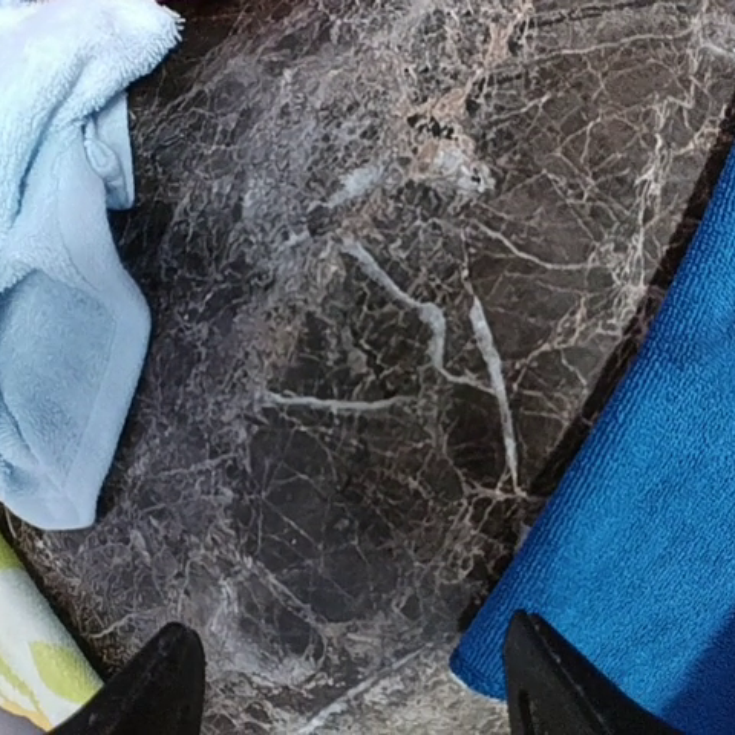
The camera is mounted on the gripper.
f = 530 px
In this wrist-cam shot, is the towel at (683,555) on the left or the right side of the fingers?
Right, that's it.
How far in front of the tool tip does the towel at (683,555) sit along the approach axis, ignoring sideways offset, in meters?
Estimated 0.011 meters.
